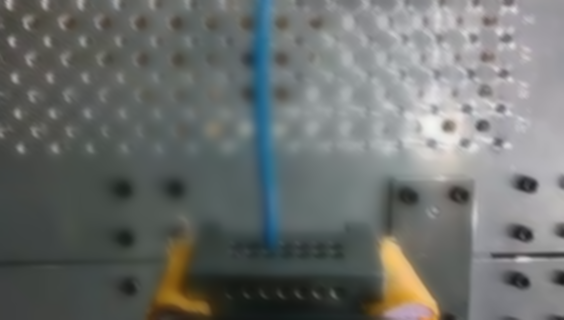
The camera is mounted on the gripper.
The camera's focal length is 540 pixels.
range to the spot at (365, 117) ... 32.4 cm.
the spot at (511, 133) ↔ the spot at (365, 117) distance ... 8.9 cm.
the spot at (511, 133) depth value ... 32.9 cm.
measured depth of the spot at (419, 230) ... 32.9 cm.
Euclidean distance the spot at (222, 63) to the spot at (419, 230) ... 15.4 cm.
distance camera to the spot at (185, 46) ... 31.6 cm.
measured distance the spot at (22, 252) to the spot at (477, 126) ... 28.5 cm.
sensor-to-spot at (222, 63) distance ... 31.7 cm.
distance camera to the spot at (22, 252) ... 32.7 cm.
